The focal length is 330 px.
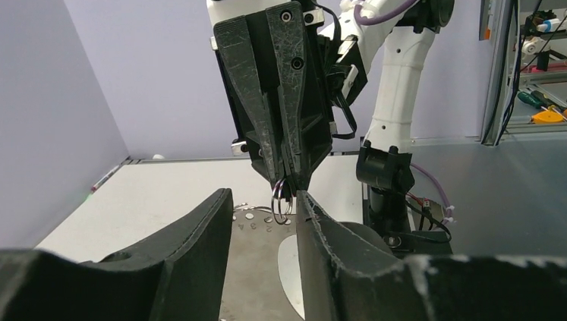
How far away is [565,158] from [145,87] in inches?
40.89

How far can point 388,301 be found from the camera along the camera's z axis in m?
0.04

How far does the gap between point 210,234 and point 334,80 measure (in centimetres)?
25.7

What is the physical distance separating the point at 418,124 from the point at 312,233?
82.4 cm

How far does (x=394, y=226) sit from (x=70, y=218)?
745 millimetres

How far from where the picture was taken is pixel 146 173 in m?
0.92

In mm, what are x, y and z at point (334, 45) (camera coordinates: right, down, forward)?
(55, -124, 356)

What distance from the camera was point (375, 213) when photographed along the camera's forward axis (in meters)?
0.60

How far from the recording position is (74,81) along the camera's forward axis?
2.820ft

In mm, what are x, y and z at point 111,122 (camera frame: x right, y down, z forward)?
(-533, -117, 996)

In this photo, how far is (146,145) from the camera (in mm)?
1036

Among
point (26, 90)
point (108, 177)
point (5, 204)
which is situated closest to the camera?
point (5, 204)

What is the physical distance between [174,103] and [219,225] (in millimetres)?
894

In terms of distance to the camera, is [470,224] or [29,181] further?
[29,181]

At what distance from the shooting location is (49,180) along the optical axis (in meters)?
0.79

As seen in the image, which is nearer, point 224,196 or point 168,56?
point 224,196

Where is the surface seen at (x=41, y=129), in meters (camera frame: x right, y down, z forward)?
(-0.584, -0.075, 0.768)

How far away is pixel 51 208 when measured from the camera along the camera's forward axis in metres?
0.79

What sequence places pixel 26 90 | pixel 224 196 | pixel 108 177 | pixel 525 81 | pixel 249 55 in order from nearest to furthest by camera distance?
pixel 224 196, pixel 249 55, pixel 26 90, pixel 108 177, pixel 525 81

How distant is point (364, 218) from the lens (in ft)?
2.07

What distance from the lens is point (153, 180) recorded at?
886mm

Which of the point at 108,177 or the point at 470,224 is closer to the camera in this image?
the point at 470,224

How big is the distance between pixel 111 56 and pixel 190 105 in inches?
10.10
